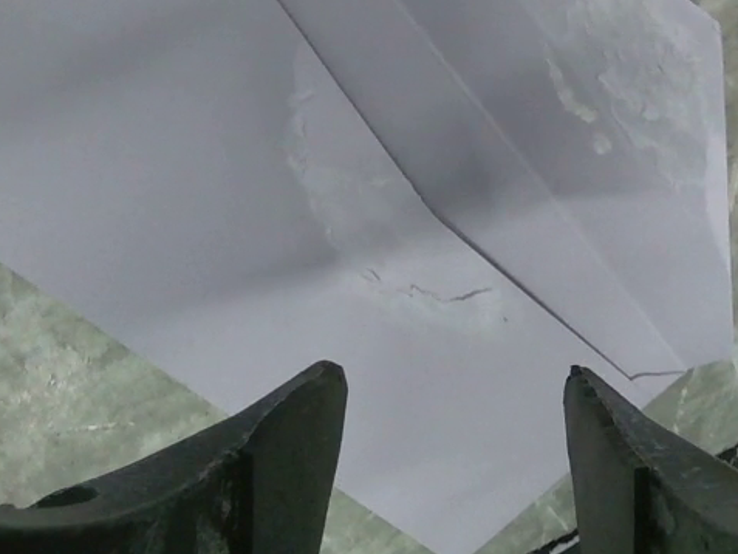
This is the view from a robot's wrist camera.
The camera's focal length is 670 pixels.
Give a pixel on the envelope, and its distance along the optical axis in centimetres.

(x=212, y=218), 17.6cm

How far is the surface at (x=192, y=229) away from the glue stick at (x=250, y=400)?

I can't tell, because I don't see any glue stick.

